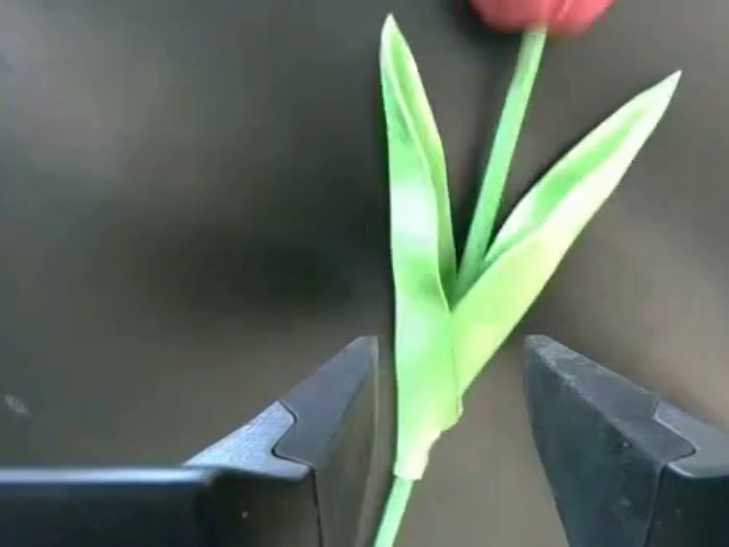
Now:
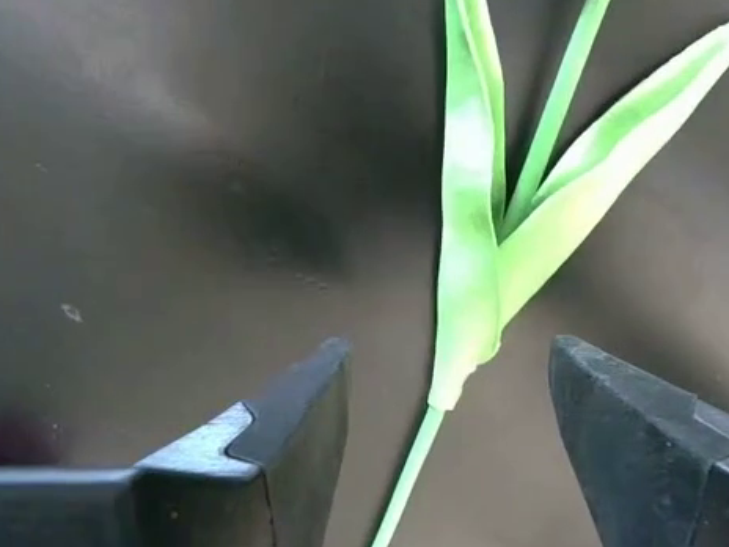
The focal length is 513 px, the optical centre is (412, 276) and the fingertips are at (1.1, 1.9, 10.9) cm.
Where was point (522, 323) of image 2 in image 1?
[482, 386]
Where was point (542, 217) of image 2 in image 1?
[491, 282]
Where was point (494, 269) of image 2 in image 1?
[448, 335]
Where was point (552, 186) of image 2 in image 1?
[498, 250]
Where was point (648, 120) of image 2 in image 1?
[584, 181]
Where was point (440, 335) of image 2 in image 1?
[401, 406]
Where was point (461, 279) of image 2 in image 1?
[417, 346]
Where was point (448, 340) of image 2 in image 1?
[410, 408]
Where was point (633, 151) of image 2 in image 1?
[574, 212]
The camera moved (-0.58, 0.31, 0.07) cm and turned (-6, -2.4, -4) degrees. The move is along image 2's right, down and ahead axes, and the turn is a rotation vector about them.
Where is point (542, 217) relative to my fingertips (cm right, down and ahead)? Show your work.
In image 1: (491, 282)
Lens distortion: small
With the camera's turn undone = (491, 282) rotated by (6, 2.4, 4) degrees = (515, 234)
Parallax in x = 515 − 542 = -27 px
Pixels from centre = 515 − 412 = 103 px
Depth = (focal length × move right − pixels from centre × move ahead) / parallax = (513 × (-0.58) − 103 × 0.07) / (-27) = (-297.54 − 7.21) / (-27) = -304.75 / (-27) = 11.3 cm
Right of the camera = (x − centre x) × depth / focal length = (542 − 412) × 11.3 / 513 = 2.9 cm
Down from the camera = (y − centre y) × depth / focal length = (217 − 276) × 11.3 / 513 = -1.3 cm
Offset = (right, down, depth) − fingertips = (2.9, -1.3, 11.3) − (1.1, 1.9, 10.9) = (1.8, -3.2, 0.4) cm
Between the fingers? no
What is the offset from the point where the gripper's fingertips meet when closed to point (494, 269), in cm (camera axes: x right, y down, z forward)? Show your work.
In image 1: (448, 335)
Lens distortion: small
With the camera's turn undone = (448, 335) rotated by (6, 2.4, 4) degrees = (467, 284)
Parallax in x = 467 − 494 = -27 px
Pixels from centre = 467 − 412 = 55 px
Depth = (focal length × move right − pixels from centre × move ahead) / parallax = (513 × (-0.58) − 55 × 0.07) / (-27) = (-297.54 − 3.85) / (-27) = -301.39 / (-27) = 11.2 cm
Right of the camera = (x − centre x) × depth / focal length = (494 − 412) × 11.2 / 513 = 1.8 cm
Down from the camera = (y − centre y) × depth / focal length = (269 − 276) × 11.2 / 513 = -0.2 cm
Offset = (right, down, depth) − fingertips = (1.8, -0.2, 11.2) − (1.1, 1.9, 10.9) = (0.7, -2.1, 0.3) cm
Between the fingers? maybe
